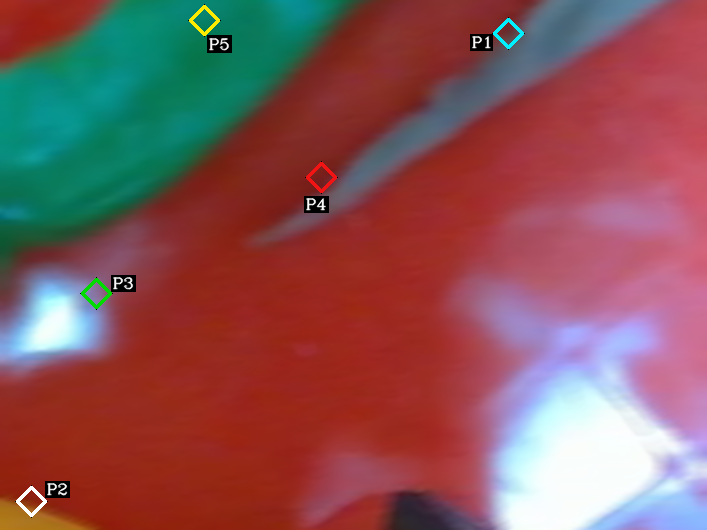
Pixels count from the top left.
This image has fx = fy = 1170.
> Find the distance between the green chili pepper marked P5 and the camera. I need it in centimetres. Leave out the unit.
14.3
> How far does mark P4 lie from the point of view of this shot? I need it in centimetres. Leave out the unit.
15.6
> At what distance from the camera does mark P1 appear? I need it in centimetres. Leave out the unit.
15.4
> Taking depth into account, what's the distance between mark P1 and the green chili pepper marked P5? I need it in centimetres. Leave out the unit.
3.7
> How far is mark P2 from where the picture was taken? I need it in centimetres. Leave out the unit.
16.4
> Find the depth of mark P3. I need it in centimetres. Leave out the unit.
15.7
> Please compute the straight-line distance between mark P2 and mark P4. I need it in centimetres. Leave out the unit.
6.2
